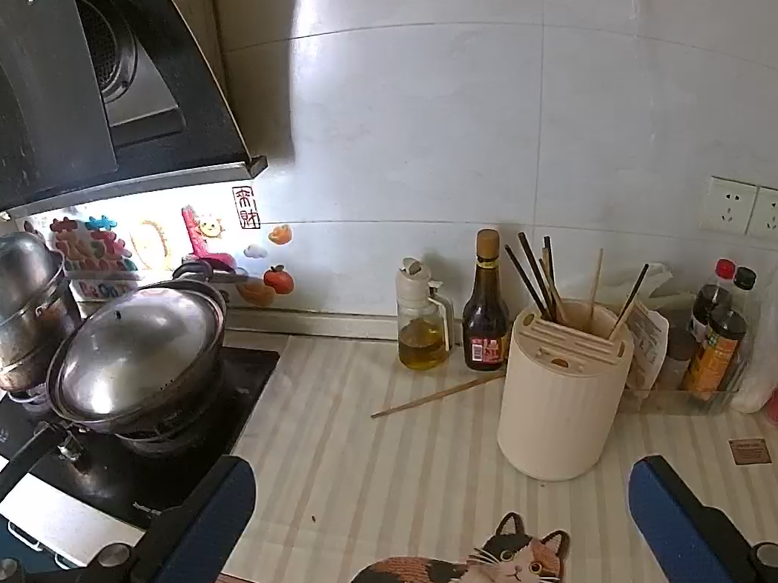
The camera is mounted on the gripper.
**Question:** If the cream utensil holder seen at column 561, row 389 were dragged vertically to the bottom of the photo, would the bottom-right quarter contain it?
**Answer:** Yes.

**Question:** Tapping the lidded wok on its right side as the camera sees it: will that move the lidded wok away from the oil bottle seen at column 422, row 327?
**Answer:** Yes.

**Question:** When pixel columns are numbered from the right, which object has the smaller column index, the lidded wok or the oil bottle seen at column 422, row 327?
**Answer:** The oil bottle.

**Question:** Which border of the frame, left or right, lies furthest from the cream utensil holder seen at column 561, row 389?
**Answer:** Left.

